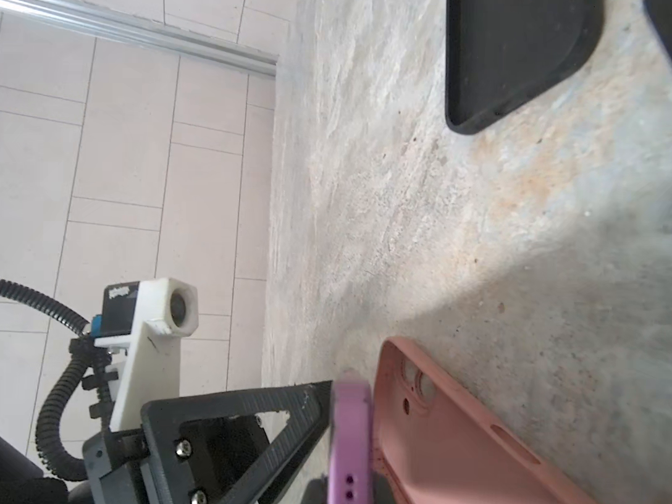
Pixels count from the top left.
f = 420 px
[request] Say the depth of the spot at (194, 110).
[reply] 74.1 cm
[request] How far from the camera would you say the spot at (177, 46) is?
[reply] 74.1 cm
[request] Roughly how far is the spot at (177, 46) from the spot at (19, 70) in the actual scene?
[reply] 24.1 cm
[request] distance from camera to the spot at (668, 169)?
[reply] 11.0 cm
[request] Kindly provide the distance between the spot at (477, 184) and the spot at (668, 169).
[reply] 7.8 cm
